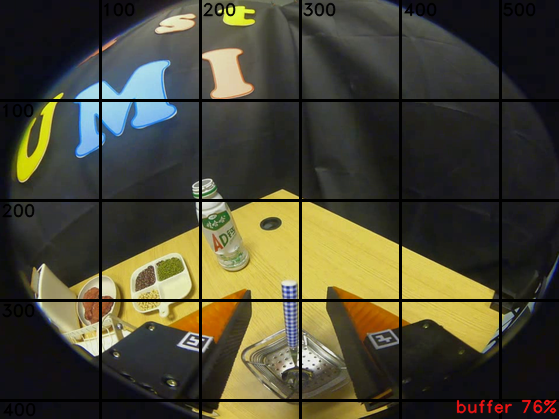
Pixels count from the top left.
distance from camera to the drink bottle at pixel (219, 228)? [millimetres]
Roughly 274 millimeters.
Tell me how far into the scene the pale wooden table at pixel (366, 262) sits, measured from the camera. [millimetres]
Roughly 301 millimeters.
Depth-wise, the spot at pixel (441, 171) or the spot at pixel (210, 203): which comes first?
The spot at pixel (210, 203).
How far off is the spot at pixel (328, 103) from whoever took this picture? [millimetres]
Roughly 639 millimeters.
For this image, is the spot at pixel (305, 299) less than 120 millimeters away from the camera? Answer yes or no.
No.
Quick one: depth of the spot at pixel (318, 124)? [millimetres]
Roughly 713 millimeters.
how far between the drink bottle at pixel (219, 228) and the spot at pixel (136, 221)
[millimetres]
Roughly 425 millimeters.
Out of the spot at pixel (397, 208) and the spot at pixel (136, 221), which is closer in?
The spot at pixel (136, 221).
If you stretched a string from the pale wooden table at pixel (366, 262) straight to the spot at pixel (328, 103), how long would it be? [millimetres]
Roughly 687 millimeters.
